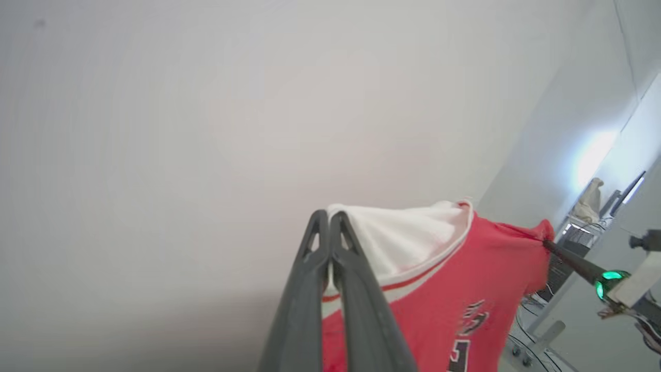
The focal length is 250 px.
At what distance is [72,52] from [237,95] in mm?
132

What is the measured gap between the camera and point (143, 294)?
0.296 meters

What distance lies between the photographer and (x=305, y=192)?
345 mm

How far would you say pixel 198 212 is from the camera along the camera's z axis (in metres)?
0.289

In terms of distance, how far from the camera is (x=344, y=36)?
29.3cm

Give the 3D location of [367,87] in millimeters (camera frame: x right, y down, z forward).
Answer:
(51, -120, 333)

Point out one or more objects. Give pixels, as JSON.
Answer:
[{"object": "white sleeve", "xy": [408, 238]}]

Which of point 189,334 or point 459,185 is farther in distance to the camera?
point 459,185

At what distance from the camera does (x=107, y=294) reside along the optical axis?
0.277 m

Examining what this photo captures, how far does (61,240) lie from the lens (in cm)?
23.7

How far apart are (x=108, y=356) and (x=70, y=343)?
0.157ft

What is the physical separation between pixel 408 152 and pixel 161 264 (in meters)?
0.373

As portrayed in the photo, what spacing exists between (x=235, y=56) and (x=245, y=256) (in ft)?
0.797

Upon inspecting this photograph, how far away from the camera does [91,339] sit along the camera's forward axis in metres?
0.288

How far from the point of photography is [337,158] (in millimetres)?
351

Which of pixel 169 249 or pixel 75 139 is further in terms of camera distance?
pixel 169 249

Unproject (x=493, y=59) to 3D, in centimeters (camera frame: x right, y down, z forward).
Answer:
(28.2, -20.4, 42.4)

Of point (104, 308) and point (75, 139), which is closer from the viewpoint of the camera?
point (75, 139)
